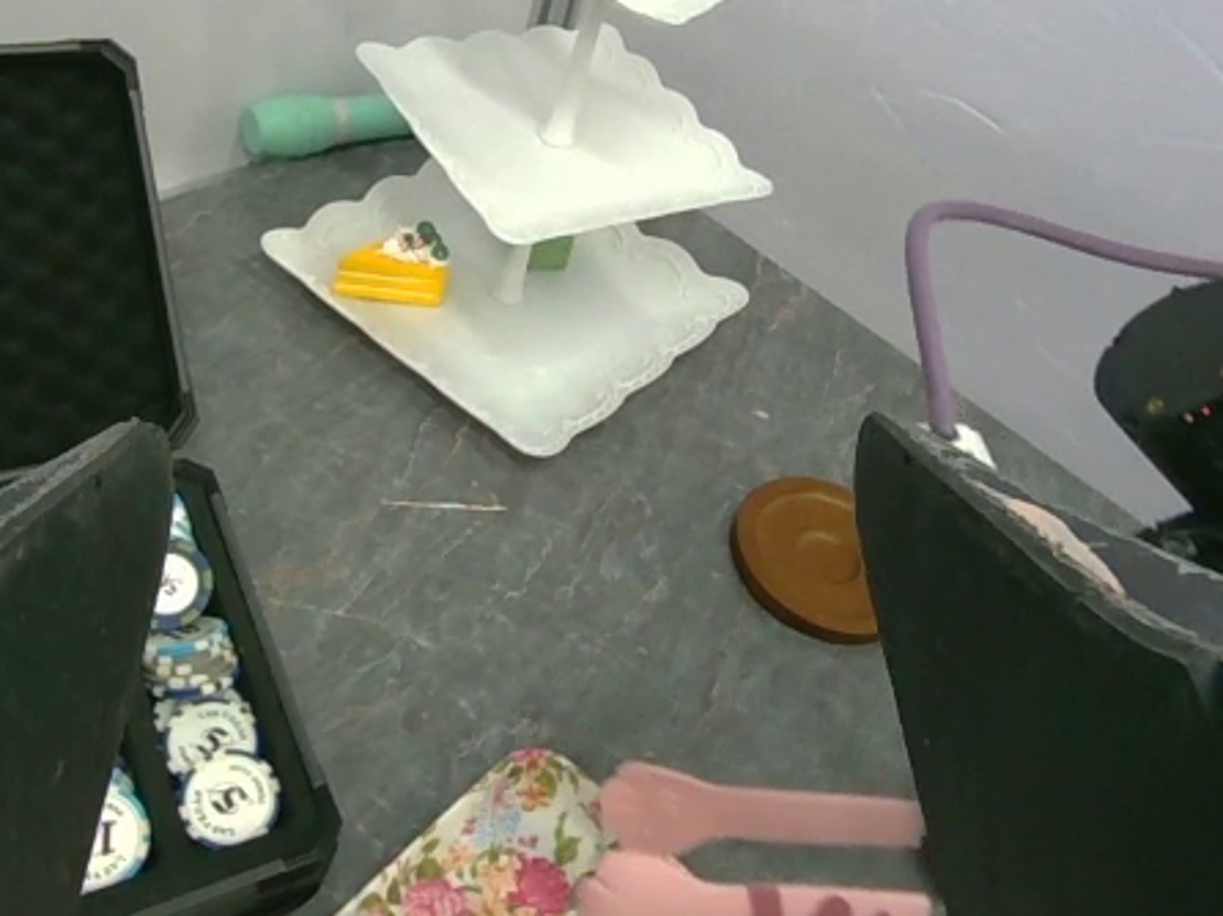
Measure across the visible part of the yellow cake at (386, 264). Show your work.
Physical span ≈ 6.8 cm
Edge pixels: (341, 264), (448, 264)
Span in the image = 448 - 341 = 107 px
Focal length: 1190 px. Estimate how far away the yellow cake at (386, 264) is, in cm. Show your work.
Depth = focal length × physical span / span in the image = 1190 × 6.8 / 107 = 75.6 cm
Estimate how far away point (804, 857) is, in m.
0.545
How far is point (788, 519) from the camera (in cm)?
69.3
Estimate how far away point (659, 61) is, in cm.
98.0
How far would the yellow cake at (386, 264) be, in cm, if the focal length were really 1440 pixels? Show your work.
Depth = focal length × physical span / span in the image = 1440 × 6.8 / 107 = 91.5 cm
